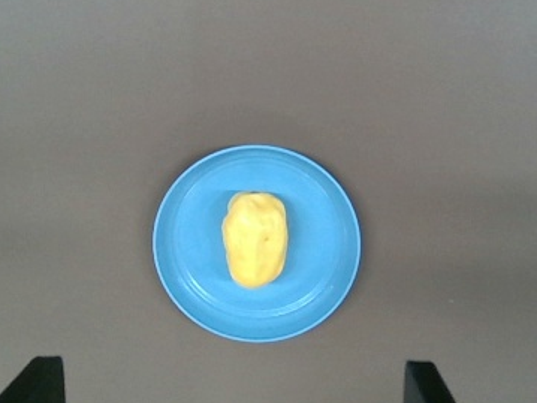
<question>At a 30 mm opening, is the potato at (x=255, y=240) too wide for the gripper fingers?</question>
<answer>yes</answer>
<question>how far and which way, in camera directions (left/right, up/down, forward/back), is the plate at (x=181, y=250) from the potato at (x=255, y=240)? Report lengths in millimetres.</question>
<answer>74 left, 18 down, 54 forward</answer>
